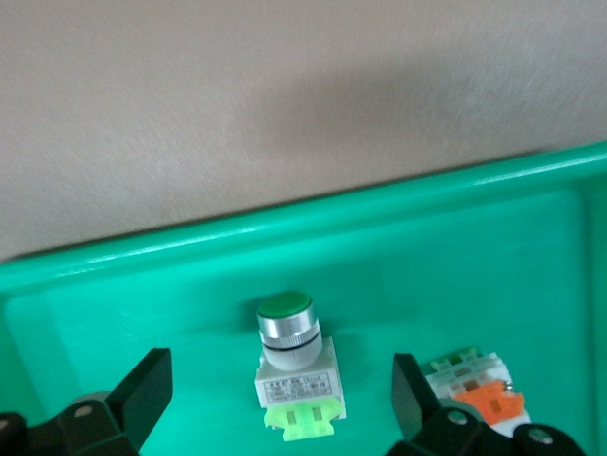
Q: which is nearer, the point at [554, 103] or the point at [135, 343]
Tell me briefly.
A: The point at [554, 103], it seems.
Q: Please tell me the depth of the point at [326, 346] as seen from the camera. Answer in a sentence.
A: That's 18.1 centimeters.
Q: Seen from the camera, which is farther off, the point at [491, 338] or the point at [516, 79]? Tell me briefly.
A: The point at [491, 338], I'd say.
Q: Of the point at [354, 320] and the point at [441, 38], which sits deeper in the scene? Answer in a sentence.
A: It would be the point at [354, 320].
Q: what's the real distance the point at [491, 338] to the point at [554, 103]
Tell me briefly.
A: Around 11.6 centimeters, point to point.
